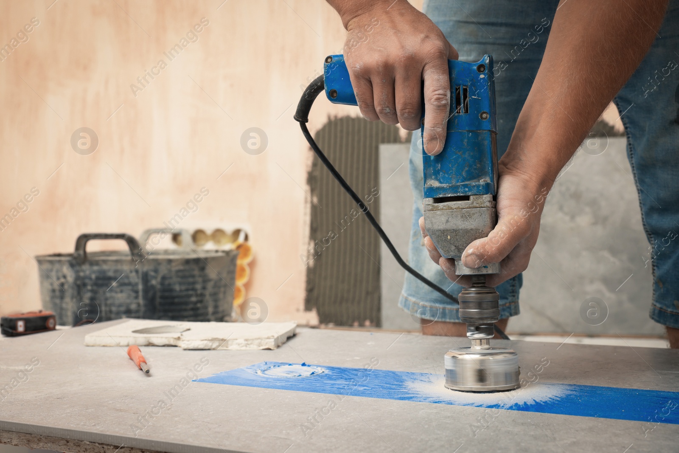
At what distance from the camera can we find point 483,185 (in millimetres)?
680

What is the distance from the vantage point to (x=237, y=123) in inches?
121

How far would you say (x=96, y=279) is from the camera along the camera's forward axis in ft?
5.33

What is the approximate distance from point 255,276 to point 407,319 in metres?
0.92

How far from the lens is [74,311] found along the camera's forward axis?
164cm

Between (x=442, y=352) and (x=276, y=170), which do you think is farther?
(x=276, y=170)

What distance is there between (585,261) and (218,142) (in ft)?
6.97

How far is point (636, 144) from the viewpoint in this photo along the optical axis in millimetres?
1149

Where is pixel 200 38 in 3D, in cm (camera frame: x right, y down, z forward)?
(-84, -114, 313)

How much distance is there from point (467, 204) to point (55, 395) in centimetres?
59

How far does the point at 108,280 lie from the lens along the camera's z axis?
162 centimetres

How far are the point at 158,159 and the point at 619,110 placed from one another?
8.88 ft

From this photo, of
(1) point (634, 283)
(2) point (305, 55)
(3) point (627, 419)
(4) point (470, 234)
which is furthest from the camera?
(2) point (305, 55)

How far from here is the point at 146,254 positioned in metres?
1.76

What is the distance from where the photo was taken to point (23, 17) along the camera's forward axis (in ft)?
11.3

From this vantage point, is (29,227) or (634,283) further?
(29,227)

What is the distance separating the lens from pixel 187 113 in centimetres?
317

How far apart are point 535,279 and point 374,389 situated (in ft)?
6.73

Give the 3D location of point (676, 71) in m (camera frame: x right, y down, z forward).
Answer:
(0.69, -0.32, 1.06)

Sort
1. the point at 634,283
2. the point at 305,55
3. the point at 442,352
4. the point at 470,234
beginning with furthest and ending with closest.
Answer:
the point at 305,55, the point at 634,283, the point at 442,352, the point at 470,234

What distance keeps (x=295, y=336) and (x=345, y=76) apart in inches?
23.0

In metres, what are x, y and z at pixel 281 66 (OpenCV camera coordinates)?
(-0.34, -0.93, 3.02)

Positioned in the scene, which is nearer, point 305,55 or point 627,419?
point 627,419
